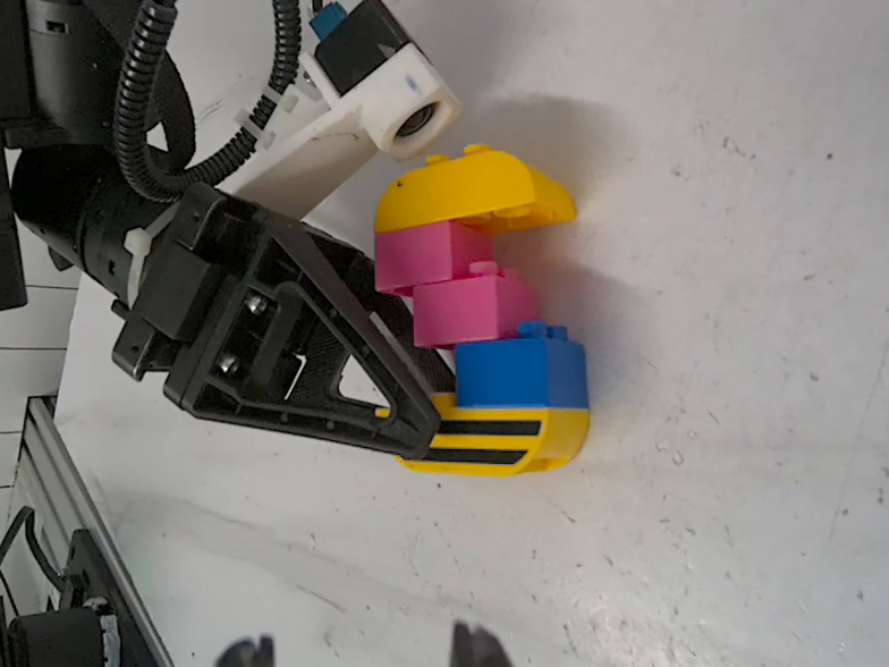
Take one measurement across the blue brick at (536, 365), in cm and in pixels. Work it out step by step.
Actual size: about 4.1 cm
Opposite edges: (456, 366), (585, 365)
Size in pixels = sqrt((585 - 456)^2 + (366 - 365)^2) = 129 px
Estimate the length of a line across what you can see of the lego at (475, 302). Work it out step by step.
Actual size: about 4.1 cm
Opposite edges: (413, 311), (535, 294)
Size in pixels = sqrt((535 - 413)^2 + (311 - 294)^2) = 123 px
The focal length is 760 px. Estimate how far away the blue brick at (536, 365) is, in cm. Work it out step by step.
Distance from the camera = focal length * actual size / size in pixels = 760 * 4.1 / 129 = 24.2 cm
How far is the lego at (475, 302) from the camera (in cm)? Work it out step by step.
Distance from the camera = focal length * actual size / size in pixels = 760 * 4.1 / 123 = 25.3 cm
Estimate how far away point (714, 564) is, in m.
0.209
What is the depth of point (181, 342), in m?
0.255
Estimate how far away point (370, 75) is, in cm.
26.3
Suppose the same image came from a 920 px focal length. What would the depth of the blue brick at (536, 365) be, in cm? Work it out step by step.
Distance from the camera = focal length * actual size / size in pixels = 920 * 4.1 / 129 = 29.2 cm
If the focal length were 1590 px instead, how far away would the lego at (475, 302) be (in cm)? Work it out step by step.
Distance from the camera = focal length * actual size / size in pixels = 1590 * 4.1 / 123 = 53.0 cm
